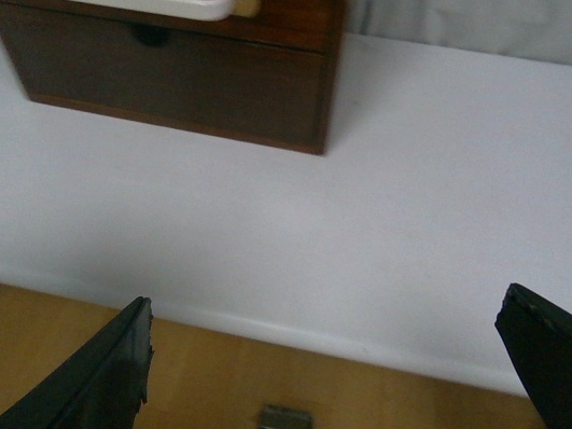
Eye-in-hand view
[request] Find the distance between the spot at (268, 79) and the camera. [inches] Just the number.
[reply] 15.6
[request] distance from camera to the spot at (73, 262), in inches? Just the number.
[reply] 14.2
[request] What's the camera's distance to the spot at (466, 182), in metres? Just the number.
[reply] 0.459
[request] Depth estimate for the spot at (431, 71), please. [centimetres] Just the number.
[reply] 59.2
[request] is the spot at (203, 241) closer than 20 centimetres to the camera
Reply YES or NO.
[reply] NO.
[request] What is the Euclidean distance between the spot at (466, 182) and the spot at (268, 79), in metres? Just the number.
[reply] 0.237
